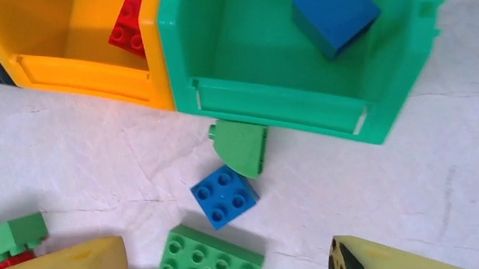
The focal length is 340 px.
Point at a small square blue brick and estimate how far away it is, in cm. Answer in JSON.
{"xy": [224, 196], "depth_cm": 21.3}
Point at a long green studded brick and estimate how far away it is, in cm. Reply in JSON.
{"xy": [210, 265], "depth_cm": 21.3}
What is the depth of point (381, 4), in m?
0.195
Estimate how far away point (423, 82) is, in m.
0.207
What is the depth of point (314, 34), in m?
0.204
